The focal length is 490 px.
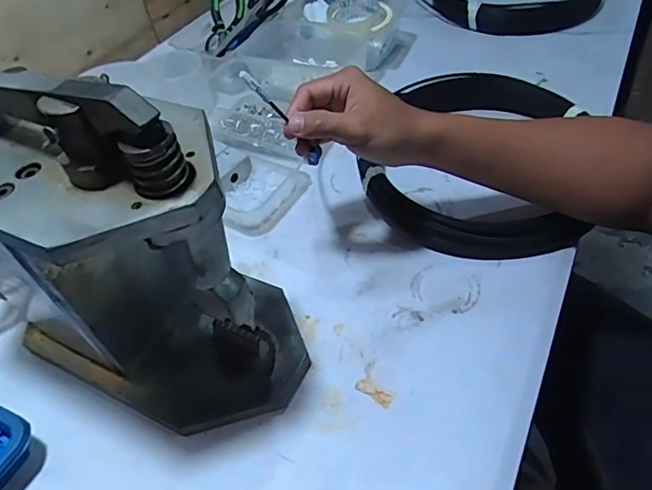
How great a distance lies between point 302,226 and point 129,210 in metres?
0.298

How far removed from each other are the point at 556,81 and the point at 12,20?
830 mm

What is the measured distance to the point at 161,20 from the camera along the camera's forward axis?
1.043 m

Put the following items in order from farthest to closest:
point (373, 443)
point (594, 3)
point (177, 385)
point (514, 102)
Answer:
point (594, 3), point (514, 102), point (177, 385), point (373, 443)

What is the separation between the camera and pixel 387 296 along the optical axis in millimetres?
481

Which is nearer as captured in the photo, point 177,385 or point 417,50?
point 177,385

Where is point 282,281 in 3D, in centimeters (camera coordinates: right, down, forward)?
(-4.5, 3.7, 50.9)

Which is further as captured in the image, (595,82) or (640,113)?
(640,113)

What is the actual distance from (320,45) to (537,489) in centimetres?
87.0

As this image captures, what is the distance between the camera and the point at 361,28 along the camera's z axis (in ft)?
2.306

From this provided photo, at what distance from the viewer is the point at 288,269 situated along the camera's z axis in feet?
1.703

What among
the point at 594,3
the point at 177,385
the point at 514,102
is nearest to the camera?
the point at 177,385

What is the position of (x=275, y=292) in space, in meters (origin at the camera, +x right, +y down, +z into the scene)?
(-0.049, 0.046, 0.488)

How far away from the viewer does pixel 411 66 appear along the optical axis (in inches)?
30.08

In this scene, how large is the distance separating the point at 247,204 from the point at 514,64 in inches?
17.84

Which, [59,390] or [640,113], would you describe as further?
[640,113]

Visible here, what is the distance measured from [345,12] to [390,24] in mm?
76

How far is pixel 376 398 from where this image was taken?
0.416 meters

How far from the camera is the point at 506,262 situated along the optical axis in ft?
1.601

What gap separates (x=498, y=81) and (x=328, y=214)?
286 mm

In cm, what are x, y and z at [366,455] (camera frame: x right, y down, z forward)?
(3.2, 16.2, 38.7)

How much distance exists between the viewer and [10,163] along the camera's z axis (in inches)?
12.52

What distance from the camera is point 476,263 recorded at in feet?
1.611
